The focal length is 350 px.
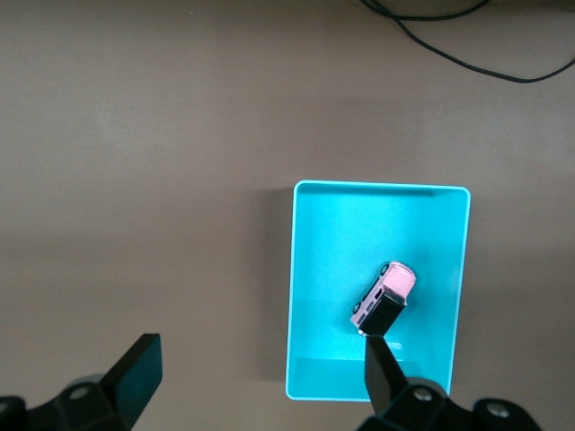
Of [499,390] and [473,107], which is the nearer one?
[473,107]

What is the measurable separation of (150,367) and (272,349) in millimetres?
495

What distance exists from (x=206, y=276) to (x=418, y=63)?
493 millimetres

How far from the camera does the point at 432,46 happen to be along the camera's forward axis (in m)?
0.552

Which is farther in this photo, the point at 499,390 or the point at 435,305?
the point at 499,390

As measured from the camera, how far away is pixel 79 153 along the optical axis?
0.569 metres

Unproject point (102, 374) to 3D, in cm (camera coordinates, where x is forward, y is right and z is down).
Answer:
(60.7, -32.9, 27.9)

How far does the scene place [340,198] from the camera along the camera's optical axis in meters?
0.573

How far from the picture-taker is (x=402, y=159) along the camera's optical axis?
1.870ft

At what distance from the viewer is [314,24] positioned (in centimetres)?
54.9

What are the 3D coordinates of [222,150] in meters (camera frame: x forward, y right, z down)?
(0.569, -0.110, -0.109)

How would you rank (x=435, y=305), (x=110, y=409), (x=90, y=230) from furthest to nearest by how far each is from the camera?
(x=90, y=230) > (x=435, y=305) > (x=110, y=409)

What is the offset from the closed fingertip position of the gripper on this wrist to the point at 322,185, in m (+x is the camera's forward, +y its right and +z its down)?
(0.321, 0.057, -0.104)

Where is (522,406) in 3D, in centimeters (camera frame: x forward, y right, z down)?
(61.1, 41.3, 33.6)

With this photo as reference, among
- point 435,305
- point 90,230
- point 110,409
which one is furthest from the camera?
point 90,230

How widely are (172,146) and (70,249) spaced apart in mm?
247

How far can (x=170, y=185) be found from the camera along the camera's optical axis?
0.574 m

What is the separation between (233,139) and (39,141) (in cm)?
31.9

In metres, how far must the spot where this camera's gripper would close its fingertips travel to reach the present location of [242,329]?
0.460

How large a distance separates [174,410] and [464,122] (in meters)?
0.702

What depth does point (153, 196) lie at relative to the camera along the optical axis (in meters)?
0.576

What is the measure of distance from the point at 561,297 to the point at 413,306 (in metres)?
0.256

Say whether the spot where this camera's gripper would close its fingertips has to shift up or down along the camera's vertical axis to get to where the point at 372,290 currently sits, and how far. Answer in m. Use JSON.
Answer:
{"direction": "down", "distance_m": 0.061}

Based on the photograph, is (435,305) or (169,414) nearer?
(435,305)

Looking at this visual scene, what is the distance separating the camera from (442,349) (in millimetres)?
506

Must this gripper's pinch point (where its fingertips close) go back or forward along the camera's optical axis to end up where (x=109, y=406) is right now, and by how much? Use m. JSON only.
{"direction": "back", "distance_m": 0.058}

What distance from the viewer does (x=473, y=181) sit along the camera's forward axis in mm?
574
